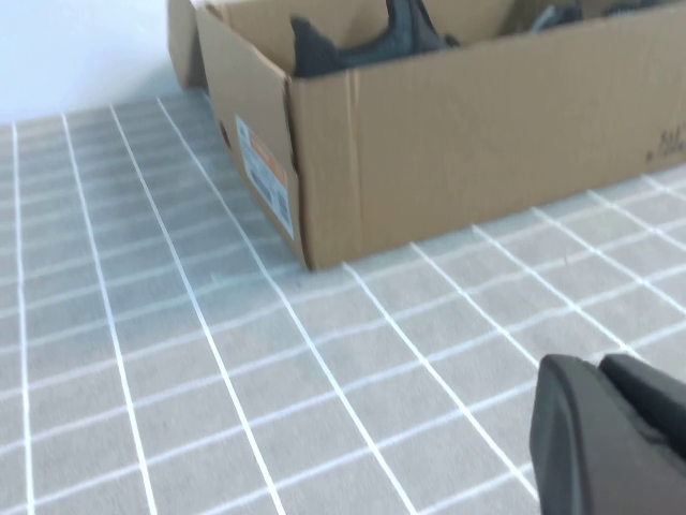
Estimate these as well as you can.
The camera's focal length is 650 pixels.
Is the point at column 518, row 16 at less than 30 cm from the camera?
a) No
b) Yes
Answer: a
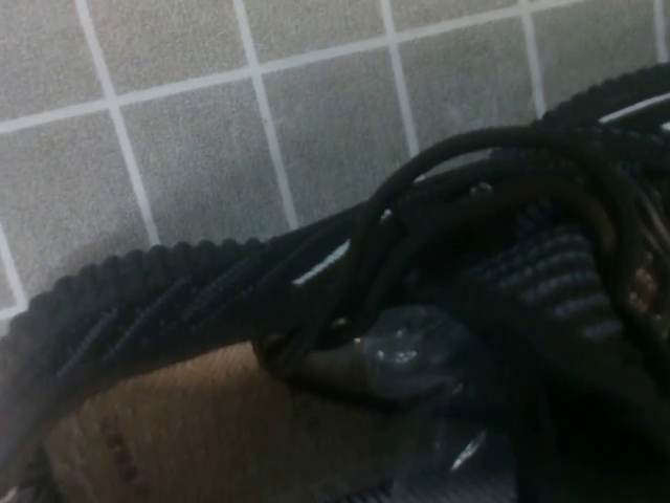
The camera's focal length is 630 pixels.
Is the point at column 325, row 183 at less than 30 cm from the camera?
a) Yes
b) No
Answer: a
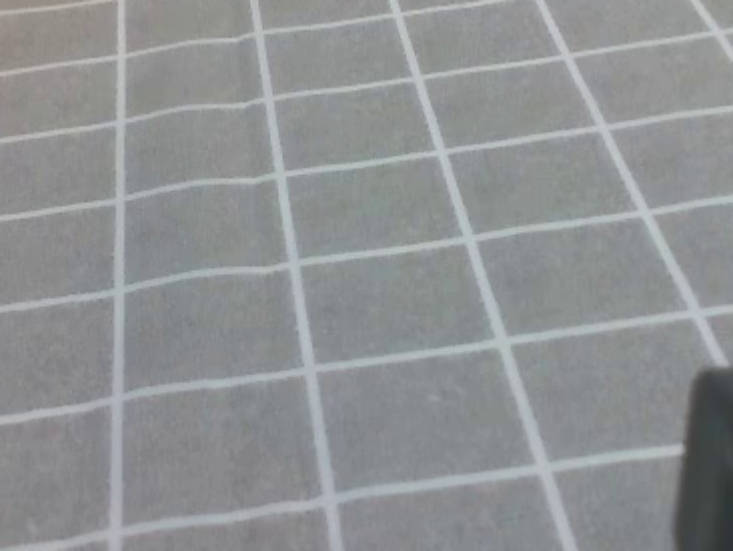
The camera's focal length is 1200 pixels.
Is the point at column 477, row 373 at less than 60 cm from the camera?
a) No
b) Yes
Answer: b
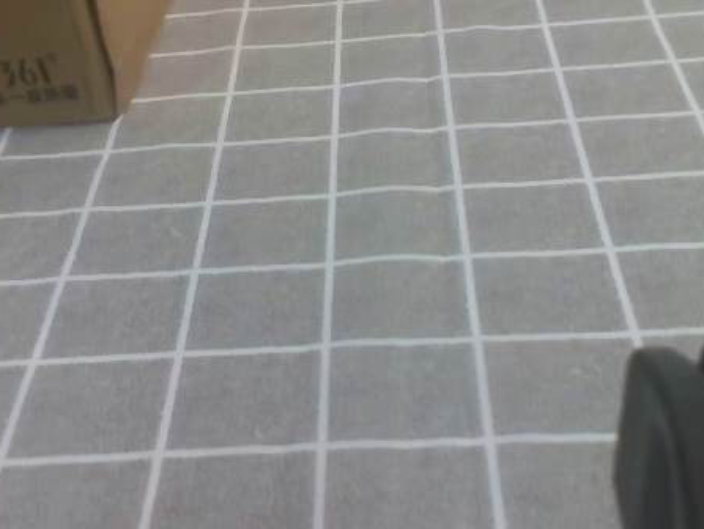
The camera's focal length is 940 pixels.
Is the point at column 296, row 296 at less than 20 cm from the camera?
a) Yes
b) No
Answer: b
